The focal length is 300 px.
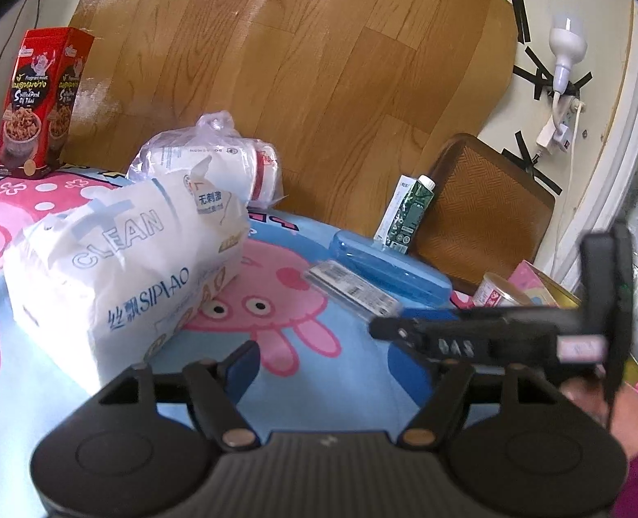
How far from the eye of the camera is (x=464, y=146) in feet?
1.550

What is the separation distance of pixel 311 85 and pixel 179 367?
42.6 cm

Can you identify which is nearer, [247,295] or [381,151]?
[247,295]

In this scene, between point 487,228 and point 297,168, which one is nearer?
point 297,168

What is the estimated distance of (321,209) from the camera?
51.2 cm

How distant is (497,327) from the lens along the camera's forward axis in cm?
14.3

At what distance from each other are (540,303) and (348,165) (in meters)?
0.372

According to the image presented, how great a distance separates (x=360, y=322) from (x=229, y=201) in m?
0.143

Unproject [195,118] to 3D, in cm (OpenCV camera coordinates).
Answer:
(-19.3, -22.2, 41.4)

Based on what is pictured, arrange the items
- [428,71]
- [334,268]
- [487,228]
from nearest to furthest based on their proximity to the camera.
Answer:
[334,268] < [428,71] < [487,228]

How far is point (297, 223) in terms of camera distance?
412 millimetres

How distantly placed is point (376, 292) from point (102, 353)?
0.240 meters

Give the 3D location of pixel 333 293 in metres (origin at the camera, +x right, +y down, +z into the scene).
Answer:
(0.013, 0.030, 0.270)

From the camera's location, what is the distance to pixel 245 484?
1.65 inches

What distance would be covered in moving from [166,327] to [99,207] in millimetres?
66

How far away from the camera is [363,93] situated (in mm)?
426

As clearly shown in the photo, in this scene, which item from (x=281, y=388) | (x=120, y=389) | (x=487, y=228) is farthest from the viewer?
(x=487, y=228)

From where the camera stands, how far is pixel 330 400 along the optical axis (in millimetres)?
167

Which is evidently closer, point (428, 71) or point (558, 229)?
point (428, 71)

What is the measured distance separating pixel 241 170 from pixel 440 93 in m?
0.352

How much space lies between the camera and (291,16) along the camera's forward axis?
35.3cm

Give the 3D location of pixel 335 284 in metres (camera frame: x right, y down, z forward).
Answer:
(0.015, 0.023, 0.275)

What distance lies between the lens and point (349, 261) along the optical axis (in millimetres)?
325
